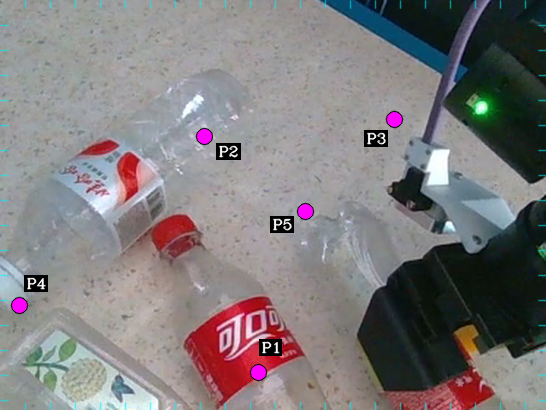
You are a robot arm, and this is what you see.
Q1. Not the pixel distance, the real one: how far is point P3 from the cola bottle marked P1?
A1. Around 30.4 centimeters.

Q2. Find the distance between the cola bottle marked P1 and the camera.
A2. Around 32.1 centimeters.

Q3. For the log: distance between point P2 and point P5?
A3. Around 10.2 centimeters.

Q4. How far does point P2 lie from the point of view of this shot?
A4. Around 41.6 centimeters.

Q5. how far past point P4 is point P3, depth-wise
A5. Around 15.1 centimeters.

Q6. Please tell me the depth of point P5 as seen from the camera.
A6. Around 46.1 centimeters.

